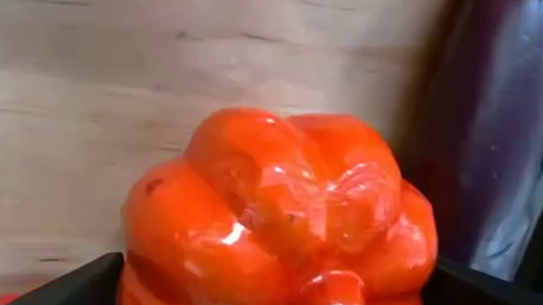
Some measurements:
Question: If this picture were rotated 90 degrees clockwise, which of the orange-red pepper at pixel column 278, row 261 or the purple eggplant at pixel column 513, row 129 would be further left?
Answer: The orange-red pepper

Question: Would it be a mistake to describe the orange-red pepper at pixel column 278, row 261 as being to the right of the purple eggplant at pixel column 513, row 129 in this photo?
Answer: Yes

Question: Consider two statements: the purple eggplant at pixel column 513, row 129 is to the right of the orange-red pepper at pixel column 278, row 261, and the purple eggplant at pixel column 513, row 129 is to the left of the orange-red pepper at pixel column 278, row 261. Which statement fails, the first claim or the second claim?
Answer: The second claim

